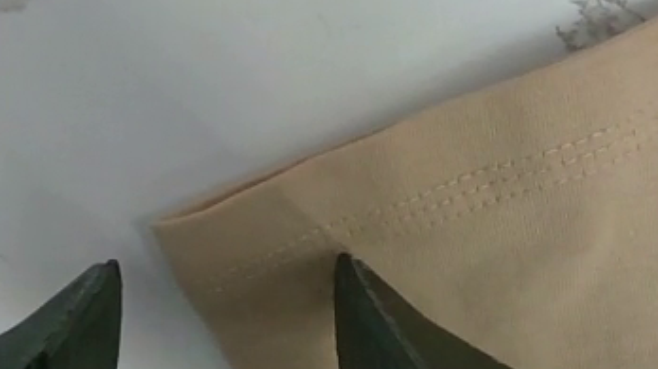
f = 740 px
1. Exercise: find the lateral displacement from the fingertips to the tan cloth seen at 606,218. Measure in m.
right 0.074 m
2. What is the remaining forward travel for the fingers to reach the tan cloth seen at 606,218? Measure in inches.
0.2 in
